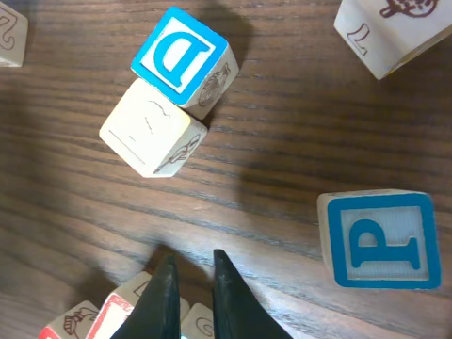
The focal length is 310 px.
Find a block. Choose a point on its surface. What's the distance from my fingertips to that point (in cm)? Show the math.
Where the fingertips would meet: at (184, 280), depth ≈ 9.5 cm
Block: at (185, 61), depth ≈ 11.7 cm
Ahead = object depth - fingertip depth = 11.7 - 9.5 = 2.2 cm
Right of the fingertips ≈ 0.0 cm
Down from the fingertips ≈ -7.6 cm
Straight-line distance = √(ahead² + right² + down²) = √(2.2² + 0.0² + (-7.6)²) = 7.9 cm
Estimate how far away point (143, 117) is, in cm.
12.1
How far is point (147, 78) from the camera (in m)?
0.121
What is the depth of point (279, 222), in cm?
13.3
